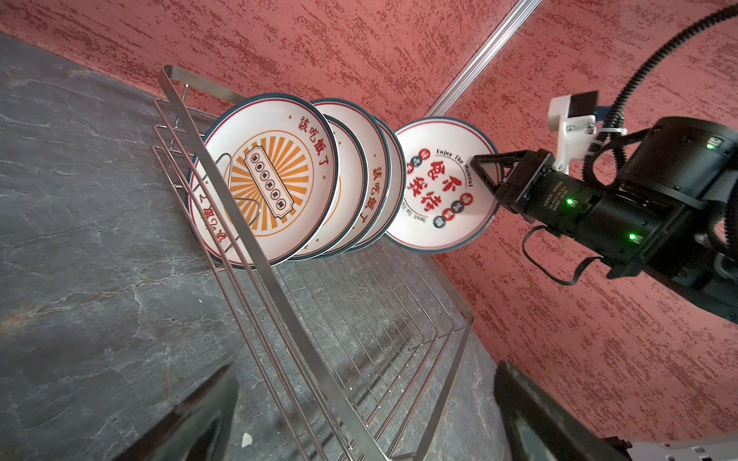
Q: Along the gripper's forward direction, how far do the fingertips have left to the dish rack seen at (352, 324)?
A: about 21.8 cm
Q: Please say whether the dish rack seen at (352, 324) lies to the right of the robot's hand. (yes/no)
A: no
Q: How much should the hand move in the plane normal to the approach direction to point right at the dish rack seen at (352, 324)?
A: left by 1.7 cm, then down by 19.6 cm
